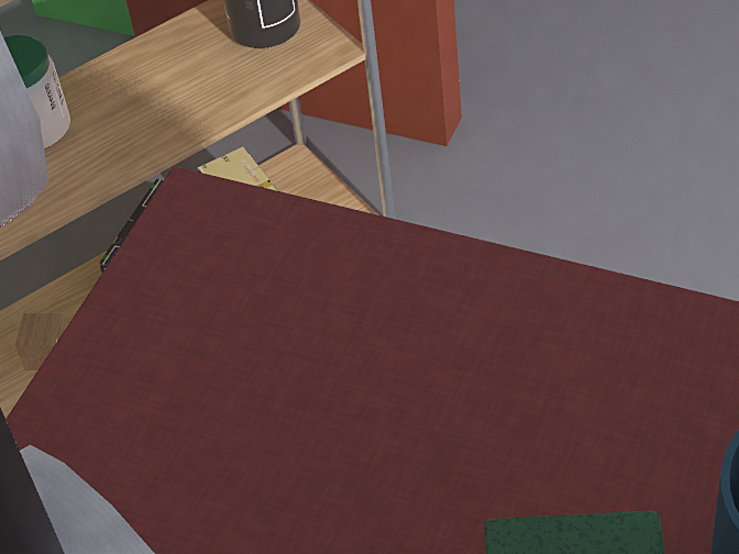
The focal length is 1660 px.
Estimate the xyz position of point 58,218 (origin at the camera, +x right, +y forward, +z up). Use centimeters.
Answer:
(-29.9, 159.5, 5.7)

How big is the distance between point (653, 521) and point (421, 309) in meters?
0.17

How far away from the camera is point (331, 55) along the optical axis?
5.628ft

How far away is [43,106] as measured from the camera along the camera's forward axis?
5.314 ft

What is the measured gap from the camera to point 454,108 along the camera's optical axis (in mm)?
1991

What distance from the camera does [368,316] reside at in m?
0.76

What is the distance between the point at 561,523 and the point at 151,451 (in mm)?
186

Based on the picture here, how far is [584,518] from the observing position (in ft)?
2.12

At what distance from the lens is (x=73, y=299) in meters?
1.88

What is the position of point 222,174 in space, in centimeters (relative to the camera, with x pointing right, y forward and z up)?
(-16.7, 188.9, 11.7)

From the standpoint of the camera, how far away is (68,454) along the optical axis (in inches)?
28.47

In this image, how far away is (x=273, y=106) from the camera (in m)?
1.68

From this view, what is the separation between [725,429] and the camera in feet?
2.30

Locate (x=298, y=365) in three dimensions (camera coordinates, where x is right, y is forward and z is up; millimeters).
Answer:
(-32, 744, -40)
